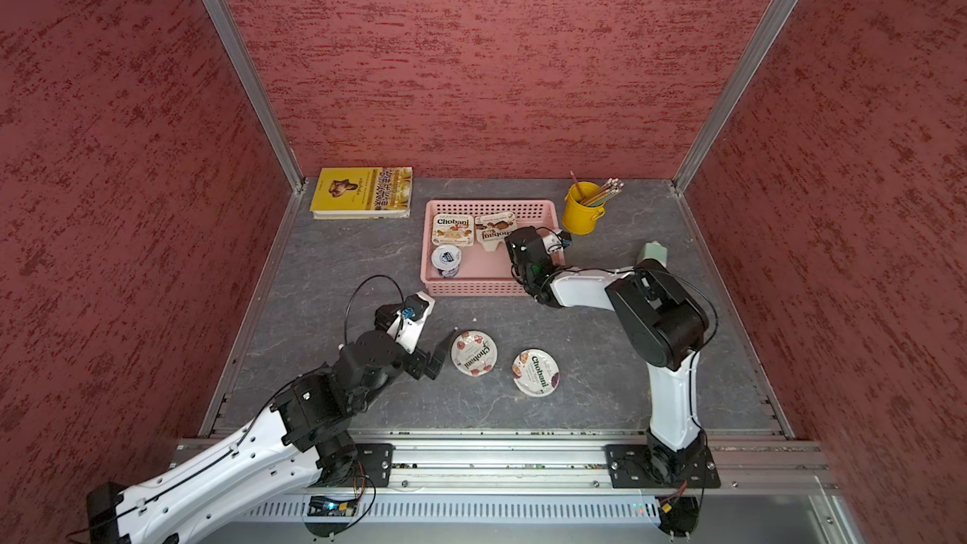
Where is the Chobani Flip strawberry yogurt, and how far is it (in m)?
(447, 228), 1.062 m
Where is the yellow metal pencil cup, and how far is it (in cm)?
(580, 218), 106.1 cm
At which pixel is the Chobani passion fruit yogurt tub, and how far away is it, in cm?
(536, 371), 81.8 cm
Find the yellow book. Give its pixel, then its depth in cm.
(339, 192), 115.1 cm
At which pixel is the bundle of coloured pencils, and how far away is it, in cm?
(611, 187), 99.2 cm
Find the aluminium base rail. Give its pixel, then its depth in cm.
(428, 464), 76.9 cm
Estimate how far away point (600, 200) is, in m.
1.022
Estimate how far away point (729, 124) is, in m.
1.051
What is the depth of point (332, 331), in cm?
92.8
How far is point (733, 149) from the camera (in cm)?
103.5
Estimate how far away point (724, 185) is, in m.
1.062
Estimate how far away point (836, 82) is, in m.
0.746
